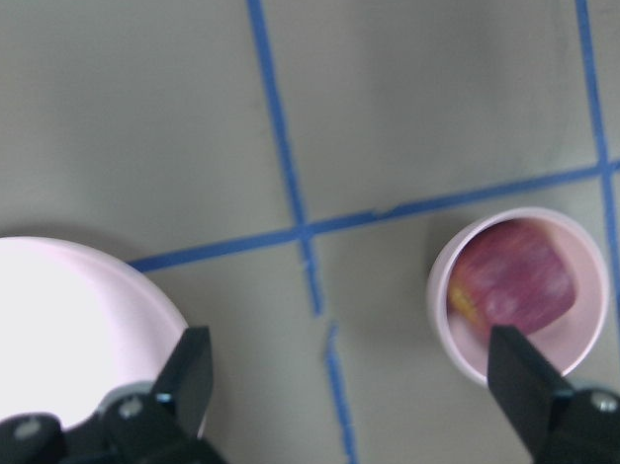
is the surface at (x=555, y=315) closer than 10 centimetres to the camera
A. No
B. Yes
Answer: A. No
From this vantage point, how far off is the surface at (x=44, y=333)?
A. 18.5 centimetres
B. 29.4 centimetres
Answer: B. 29.4 centimetres
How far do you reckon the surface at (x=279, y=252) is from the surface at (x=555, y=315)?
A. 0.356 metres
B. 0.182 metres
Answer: B. 0.182 metres
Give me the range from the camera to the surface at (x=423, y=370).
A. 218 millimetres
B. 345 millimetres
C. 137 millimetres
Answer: B. 345 millimetres
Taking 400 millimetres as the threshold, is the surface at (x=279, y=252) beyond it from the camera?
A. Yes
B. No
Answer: B. No
